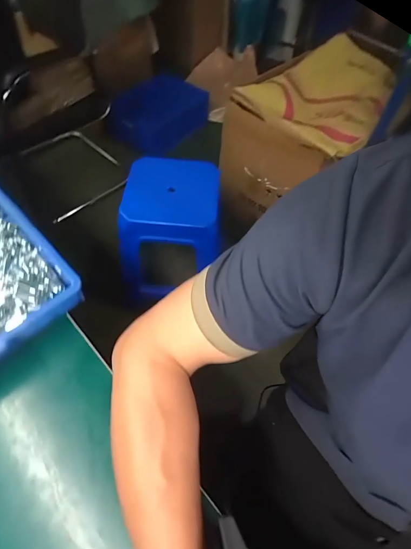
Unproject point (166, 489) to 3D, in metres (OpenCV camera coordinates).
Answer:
(-0.032, 0.176, 0.267)

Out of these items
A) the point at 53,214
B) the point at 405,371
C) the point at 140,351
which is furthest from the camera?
the point at 53,214

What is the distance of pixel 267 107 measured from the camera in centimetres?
112.9

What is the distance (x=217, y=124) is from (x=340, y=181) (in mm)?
2201

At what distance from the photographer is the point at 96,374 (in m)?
0.446

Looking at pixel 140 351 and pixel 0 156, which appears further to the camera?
pixel 0 156

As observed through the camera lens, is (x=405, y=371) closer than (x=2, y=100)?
Yes

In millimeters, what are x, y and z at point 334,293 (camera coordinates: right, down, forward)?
(95, 14, 239)

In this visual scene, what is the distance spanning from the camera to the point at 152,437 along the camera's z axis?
0.286m

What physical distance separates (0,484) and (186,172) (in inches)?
34.74

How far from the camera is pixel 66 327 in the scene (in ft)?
1.379

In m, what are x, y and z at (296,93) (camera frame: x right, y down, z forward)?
(0.333, -0.661, 1.188)

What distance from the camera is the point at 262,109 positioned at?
1.130 meters

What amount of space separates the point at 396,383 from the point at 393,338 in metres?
0.048

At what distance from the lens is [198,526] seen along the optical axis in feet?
0.849

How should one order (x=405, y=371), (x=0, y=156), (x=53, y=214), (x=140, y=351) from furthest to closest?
(x=53, y=214) > (x=0, y=156) > (x=140, y=351) > (x=405, y=371)

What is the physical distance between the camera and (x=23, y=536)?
0.354m

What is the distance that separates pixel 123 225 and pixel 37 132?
664 millimetres

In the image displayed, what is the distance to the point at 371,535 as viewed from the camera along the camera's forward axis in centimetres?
41.7

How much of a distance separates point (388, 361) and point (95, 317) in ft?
3.278

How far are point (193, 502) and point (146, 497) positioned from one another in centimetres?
3.9

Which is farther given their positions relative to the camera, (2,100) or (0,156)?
(0,156)

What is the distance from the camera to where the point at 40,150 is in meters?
1.336
